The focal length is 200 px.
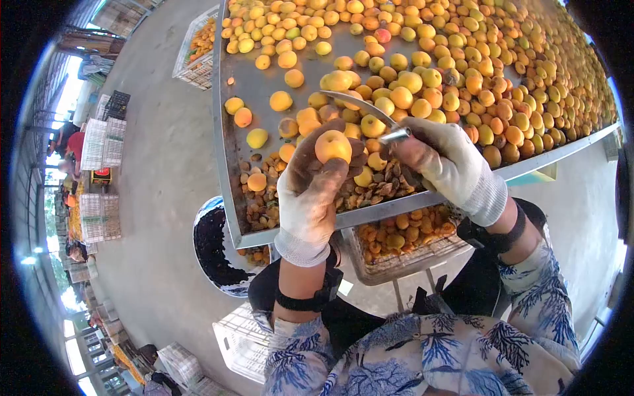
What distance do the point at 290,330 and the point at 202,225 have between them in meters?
0.485

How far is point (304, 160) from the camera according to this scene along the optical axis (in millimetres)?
208

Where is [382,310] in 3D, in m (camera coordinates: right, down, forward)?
(0.254, 0.506, 0.752)

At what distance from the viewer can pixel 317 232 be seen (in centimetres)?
20.6

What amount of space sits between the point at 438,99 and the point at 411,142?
0.218 meters

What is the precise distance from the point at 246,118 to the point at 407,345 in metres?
0.537

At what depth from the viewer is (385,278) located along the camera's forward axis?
0.491m

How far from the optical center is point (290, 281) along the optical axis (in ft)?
0.796

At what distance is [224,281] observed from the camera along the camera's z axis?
0.572 m

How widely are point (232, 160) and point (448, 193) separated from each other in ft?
1.338

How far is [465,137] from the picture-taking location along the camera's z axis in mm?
150

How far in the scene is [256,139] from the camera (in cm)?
39.8

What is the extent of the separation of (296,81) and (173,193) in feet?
3.650

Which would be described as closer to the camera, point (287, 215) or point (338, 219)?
point (287, 215)

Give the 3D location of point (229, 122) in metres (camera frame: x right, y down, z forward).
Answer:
(-0.225, -0.174, 0.425)

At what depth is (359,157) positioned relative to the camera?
23.6 cm

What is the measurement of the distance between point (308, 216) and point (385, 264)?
1.559 ft

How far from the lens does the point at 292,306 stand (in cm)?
24.1

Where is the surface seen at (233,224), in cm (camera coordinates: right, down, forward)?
(-18.4, 6.1, 38.3)
